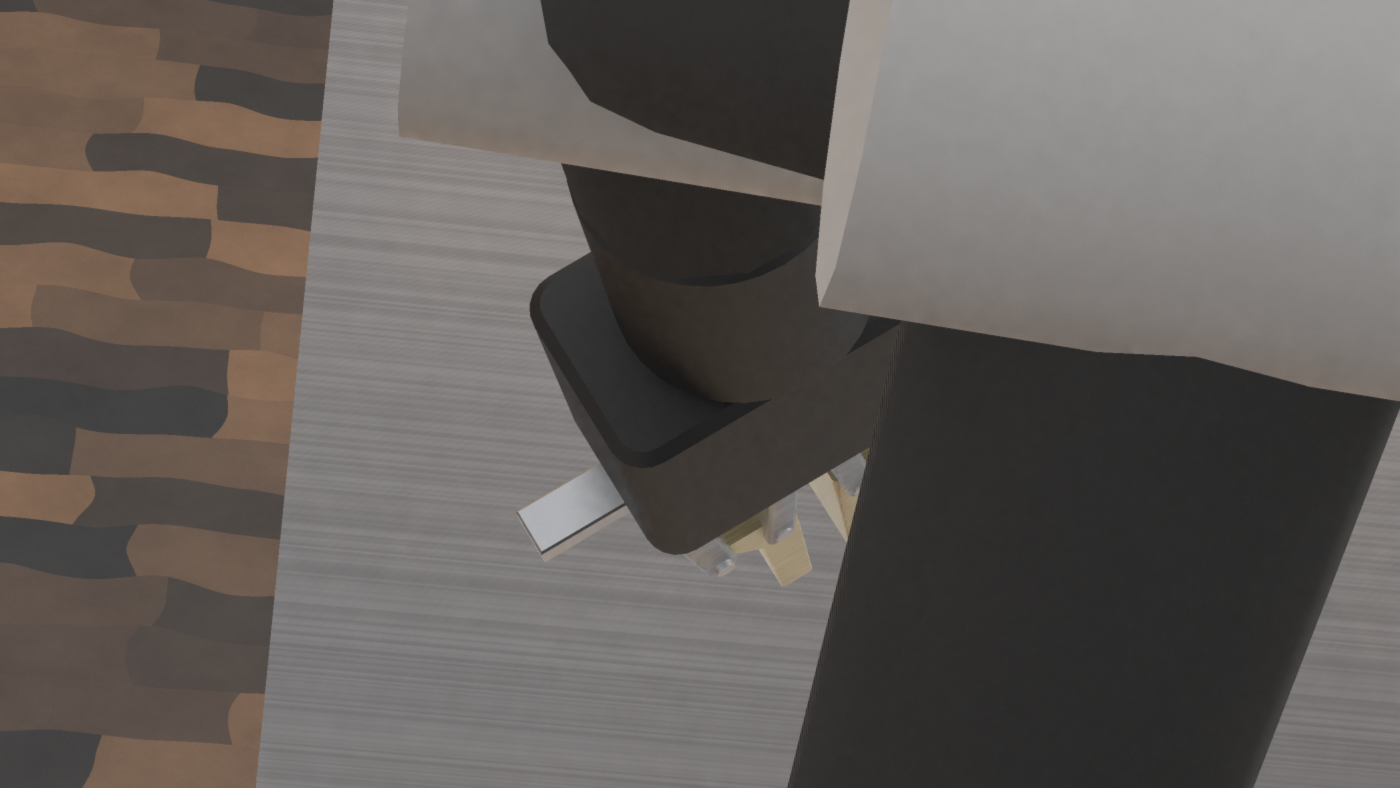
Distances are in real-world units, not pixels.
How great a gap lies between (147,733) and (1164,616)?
67.95 inches

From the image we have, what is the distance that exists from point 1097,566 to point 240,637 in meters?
1.787

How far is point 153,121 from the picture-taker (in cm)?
250.2

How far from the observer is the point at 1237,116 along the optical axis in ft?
1.029

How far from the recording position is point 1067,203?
31.8 cm

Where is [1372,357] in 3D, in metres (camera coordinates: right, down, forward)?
(0.061, -0.003, 0.331)

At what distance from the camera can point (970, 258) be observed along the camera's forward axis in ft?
1.068

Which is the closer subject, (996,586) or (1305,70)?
(1305,70)

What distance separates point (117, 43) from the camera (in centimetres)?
256.8

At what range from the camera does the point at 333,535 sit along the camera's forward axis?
1.101 meters

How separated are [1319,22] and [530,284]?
2.424 feet

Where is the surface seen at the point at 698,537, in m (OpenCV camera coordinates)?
(0.000, 0.029, 0.739)

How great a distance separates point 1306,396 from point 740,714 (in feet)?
2.668

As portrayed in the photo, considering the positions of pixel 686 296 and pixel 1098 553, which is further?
pixel 686 296

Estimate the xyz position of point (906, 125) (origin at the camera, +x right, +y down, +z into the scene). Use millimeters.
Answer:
(18, -23, 315)

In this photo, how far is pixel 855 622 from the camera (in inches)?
15.54

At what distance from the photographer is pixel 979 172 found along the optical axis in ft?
1.039

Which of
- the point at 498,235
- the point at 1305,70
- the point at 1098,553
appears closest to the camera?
the point at 1305,70

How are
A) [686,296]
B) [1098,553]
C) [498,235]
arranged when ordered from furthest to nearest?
[498,235] → [686,296] → [1098,553]

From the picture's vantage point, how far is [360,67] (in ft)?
3.267

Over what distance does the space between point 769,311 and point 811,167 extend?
0.654ft

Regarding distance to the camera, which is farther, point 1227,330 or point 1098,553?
point 1098,553

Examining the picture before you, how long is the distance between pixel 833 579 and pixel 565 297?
1.392ft
